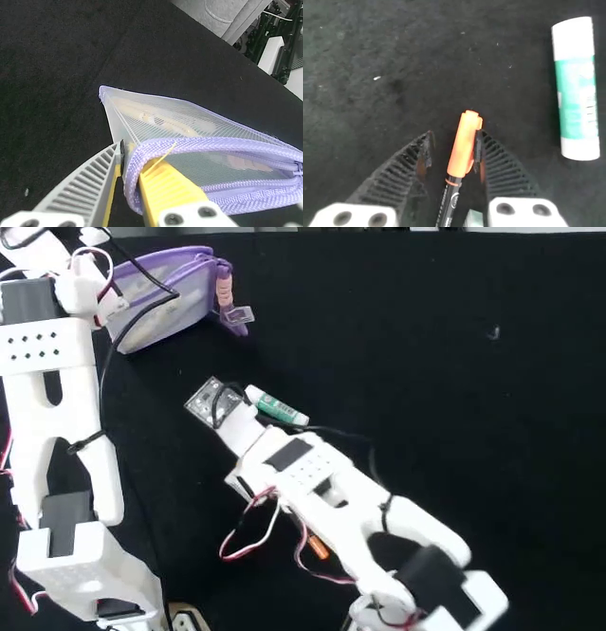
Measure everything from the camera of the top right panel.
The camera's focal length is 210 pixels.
The distance between the lens and the glue stick at pixel (575, 87) is 0.13 meters.
The segment joining the glue stick at pixel (575, 87) and the orange marker at pixel (461, 146) has a length of 0.08 meters.
The length of the glue stick at pixel (575, 87) is about 0.08 meters.
